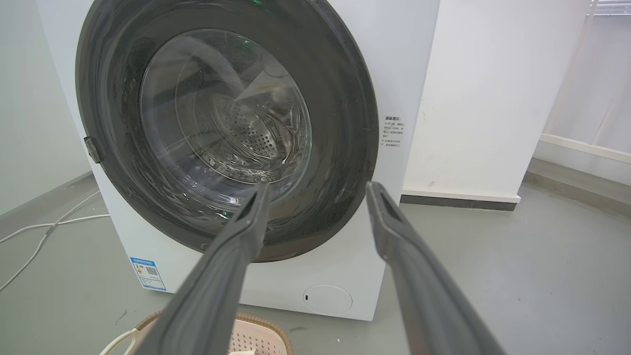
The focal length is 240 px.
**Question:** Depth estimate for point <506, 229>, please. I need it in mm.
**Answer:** 903 millimeters

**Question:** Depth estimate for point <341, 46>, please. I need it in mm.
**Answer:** 291 millimeters

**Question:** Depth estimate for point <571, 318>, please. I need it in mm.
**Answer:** 579 millimeters

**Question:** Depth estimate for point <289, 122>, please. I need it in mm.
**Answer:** 427 millimeters

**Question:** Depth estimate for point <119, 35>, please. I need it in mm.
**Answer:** 342 millimeters

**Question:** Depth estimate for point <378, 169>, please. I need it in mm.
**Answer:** 378 millimeters

